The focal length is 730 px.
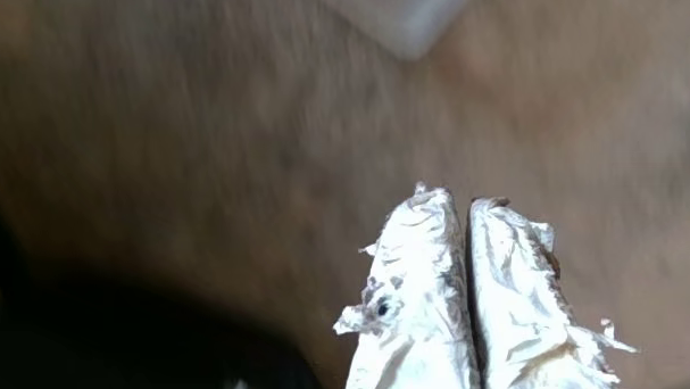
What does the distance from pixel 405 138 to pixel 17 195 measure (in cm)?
27.2

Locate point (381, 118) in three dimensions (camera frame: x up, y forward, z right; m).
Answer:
(0.048, 0.484, 0.025)

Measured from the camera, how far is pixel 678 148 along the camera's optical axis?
485mm

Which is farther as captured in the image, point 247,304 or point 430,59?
point 247,304

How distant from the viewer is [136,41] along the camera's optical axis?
46.9cm

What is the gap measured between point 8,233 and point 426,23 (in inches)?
13.80

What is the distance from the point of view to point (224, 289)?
22.07 inches

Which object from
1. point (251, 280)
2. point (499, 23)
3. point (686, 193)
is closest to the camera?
point (499, 23)

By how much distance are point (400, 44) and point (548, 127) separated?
112 mm

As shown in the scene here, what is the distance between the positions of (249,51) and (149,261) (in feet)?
0.594

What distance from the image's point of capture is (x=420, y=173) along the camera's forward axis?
0.502 m

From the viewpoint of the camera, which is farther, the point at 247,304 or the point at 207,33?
the point at 247,304

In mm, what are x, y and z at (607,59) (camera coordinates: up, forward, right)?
(84, 458, 165)

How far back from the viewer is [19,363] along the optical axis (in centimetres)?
34.0

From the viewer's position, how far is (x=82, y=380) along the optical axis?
1.145 ft

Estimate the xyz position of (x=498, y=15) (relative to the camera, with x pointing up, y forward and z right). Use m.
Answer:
(0.107, 0.448, 0.093)

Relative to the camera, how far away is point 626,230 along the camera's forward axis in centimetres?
51.8

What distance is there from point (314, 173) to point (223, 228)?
81mm

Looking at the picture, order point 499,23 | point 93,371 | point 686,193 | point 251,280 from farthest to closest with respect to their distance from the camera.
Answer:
1. point 251,280
2. point 686,193
3. point 499,23
4. point 93,371

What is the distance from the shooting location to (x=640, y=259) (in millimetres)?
530

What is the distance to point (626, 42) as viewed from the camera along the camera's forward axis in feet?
1.482

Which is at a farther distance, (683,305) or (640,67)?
(683,305)

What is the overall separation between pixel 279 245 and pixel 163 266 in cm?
9.0
